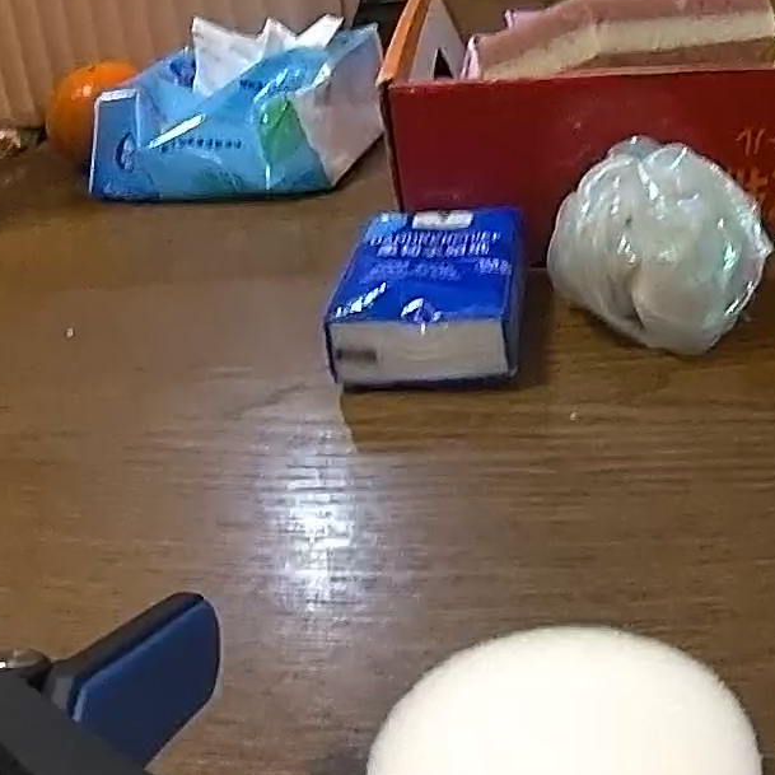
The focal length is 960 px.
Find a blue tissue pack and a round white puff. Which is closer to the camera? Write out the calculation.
Blue tissue pack: at (432, 302), depth ≈ 27.0 cm
Round white puff: at (563, 747), depth ≈ 13.1 cm
Compare the depths: 13.1 < 27.0
Closer: round white puff
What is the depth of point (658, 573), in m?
0.213
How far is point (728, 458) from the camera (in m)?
0.246
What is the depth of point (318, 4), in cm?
52.0
